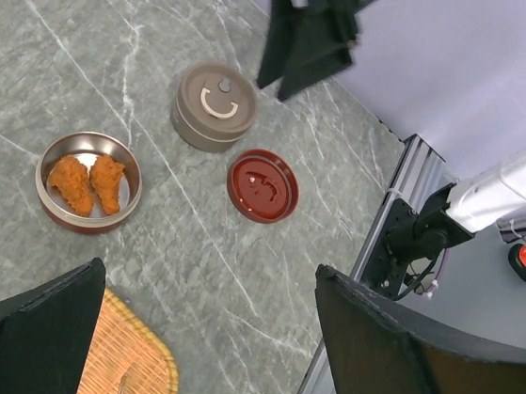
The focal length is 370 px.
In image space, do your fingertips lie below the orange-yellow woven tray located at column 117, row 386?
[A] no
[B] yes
[A] no
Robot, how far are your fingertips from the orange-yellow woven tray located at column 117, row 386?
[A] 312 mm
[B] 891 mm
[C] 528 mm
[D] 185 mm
[A] 312 mm
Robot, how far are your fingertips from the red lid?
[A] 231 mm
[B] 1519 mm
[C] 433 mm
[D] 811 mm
[C] 433 mm
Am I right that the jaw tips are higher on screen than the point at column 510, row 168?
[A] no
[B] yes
[A] no
